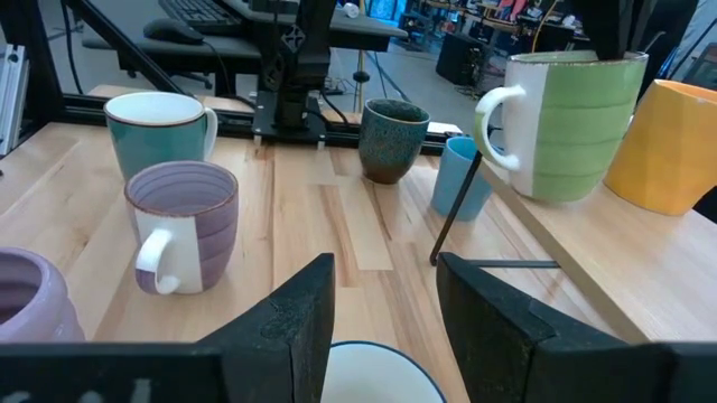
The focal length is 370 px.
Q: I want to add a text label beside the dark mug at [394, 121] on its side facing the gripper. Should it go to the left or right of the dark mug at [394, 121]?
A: Left.
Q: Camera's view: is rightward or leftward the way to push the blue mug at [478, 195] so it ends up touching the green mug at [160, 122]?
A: Leftward.
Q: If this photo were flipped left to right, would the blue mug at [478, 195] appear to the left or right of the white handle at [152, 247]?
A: Left.
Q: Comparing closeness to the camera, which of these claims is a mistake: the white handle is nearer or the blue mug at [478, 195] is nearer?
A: The blue mug is nearer.
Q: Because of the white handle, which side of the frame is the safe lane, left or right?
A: Right.
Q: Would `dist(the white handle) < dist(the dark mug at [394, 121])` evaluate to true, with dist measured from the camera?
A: Yes.
